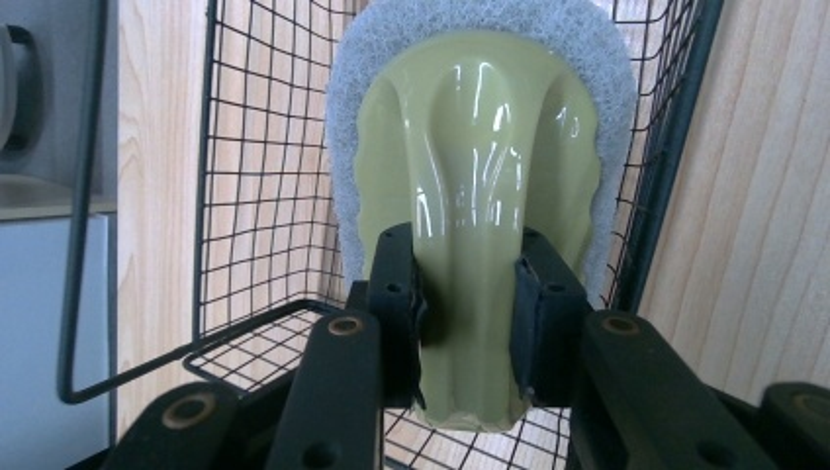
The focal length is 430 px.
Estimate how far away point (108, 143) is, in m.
1.206
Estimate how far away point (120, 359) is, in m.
0.321
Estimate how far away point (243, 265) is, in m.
0.252
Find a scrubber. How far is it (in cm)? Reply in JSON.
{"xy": [480, 108], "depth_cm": 8.3}
